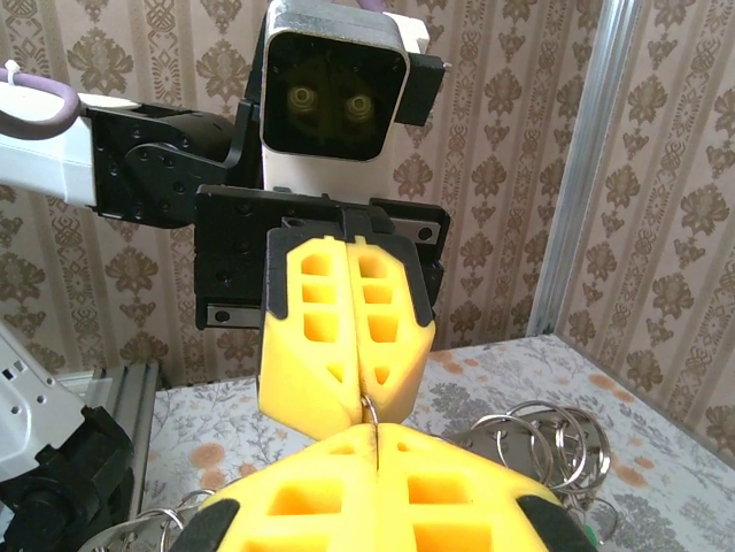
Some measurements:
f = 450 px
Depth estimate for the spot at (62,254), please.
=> The spot at (62,254) has a depth from the camera of 59.5 cm.
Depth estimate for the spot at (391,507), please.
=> The spot at (391,507) has a depth from the camera of 6.2 cm.
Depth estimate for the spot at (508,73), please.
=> The spot at (508,73) has a depth from the camera of 70.4 cm.
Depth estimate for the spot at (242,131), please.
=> The spot at (242,131) has a depth from the camera of 22.8 cm.
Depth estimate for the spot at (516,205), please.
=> The spot at (516,205) has a depth from the camera of 81.0 cm.
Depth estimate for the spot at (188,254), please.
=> The spot at (188,254) has a depth from the camera of 65.1 cm.
